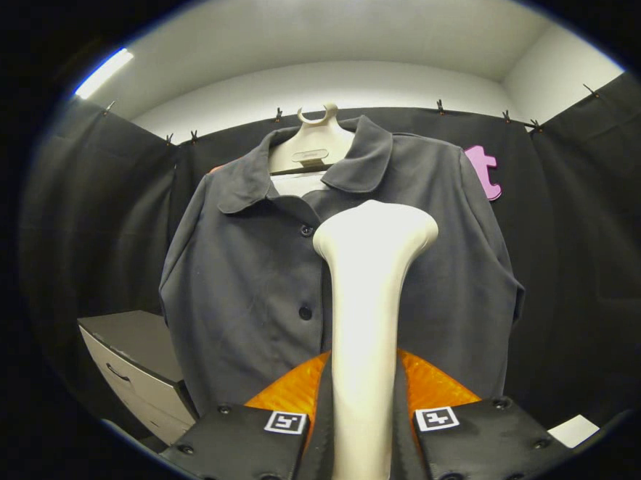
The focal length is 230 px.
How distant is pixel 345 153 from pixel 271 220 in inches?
5.02

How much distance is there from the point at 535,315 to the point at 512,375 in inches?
12.21

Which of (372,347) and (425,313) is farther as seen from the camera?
(425,313)

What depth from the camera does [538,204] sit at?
588mm

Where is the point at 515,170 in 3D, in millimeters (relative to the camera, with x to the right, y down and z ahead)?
(767, -342, 656)

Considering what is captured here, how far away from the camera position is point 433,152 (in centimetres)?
23.8

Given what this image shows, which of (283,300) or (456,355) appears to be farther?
(283,300)

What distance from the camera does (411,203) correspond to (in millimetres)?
225

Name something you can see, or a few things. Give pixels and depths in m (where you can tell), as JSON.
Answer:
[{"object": "cream-coloured garment steamer", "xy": [367, 331], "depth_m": 0.107}, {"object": "pale hanger", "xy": [311, 146]}, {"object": "dark grey buttoned shirt", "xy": [253, 288], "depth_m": 0.250}]

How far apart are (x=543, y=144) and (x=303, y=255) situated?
114.9cm

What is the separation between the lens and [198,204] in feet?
1.00

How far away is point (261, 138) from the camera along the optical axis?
101.6 cm

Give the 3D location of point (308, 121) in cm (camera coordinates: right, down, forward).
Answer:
(-2.7, -20.5, 31.1)

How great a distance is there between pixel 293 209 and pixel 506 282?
21.5 centimetres

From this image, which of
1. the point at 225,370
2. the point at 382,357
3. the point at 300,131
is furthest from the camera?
the point at 300,131

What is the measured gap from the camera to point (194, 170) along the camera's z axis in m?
1.07

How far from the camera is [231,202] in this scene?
275 mm

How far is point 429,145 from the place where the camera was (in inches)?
9.67
